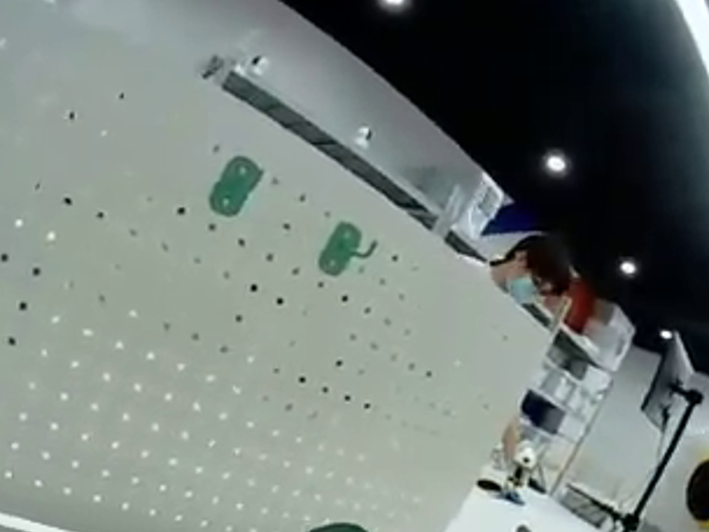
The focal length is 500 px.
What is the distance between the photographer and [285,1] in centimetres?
276.5

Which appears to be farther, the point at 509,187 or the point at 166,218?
the point at 509,187

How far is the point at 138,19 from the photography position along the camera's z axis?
2324 mm

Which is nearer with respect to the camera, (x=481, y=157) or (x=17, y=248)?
(x=17, y=248)

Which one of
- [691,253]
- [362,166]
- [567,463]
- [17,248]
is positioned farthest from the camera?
[567,463]

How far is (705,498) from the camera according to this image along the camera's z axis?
0.419ft

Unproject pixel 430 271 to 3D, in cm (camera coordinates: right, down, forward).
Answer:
(7.0, 0.4, 45.5)

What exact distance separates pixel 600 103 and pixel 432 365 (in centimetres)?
298.8

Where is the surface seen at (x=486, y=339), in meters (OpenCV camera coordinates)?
(0.141, 0.076, 0.513)

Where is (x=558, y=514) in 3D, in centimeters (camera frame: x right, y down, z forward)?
(75.7, 87.1, 151.9)

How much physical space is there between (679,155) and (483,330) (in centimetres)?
307.1

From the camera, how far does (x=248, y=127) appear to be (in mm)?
346

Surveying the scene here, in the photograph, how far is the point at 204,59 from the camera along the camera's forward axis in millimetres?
2573

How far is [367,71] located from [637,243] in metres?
2.703

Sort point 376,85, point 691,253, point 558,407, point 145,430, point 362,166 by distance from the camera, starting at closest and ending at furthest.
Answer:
point 145,430 → point 362,166 → point 376,85 → point 691,253 → point 558,407

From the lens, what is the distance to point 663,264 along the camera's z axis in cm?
387.5

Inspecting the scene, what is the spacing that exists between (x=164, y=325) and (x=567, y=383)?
4197 millimetres

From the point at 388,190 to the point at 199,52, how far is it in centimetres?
137.5

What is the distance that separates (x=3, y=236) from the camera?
0.269m

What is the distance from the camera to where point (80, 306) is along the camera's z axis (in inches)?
11.99

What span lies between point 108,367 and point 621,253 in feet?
15.378

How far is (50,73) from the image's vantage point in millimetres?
267

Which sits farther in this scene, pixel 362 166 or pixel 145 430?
pixel 362 166
